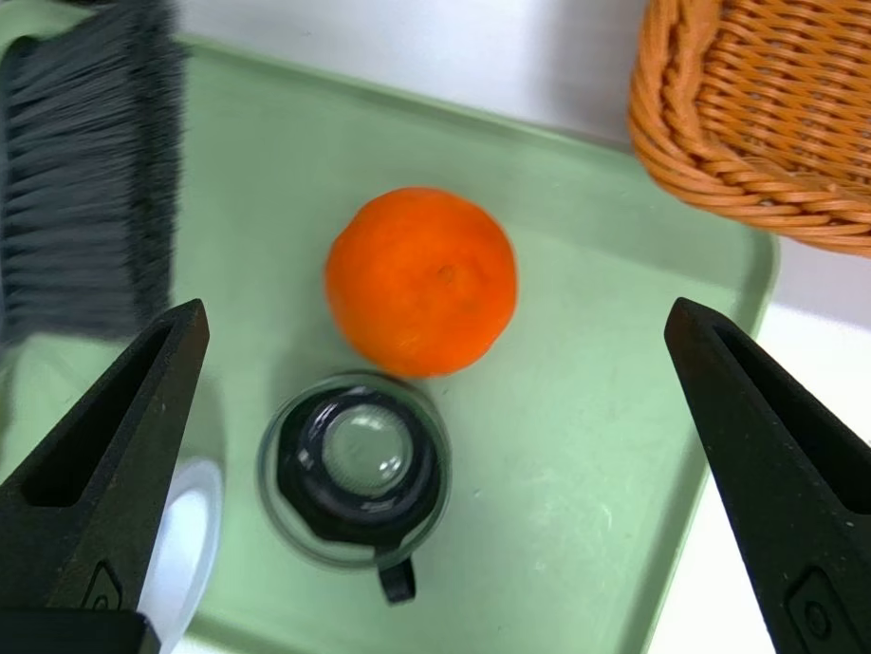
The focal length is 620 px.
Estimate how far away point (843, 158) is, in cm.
25.1
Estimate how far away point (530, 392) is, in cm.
27.6
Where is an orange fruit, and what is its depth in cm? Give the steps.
Location: (420, 262)
Edges: (363, 354), (480, 208)
Span in the image = √((480 − 363)² + (354 − 208)²) = 187 px
Real span ≈ 6.7 cm
Distance = focal length × real span / span in the image = 620 × 6.7 / 187 = 22.2 cm
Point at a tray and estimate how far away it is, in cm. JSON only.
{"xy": [547, 556], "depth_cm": 27.8}
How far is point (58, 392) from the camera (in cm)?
30.2
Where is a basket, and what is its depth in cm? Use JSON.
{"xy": [808, 98], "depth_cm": 25.1}
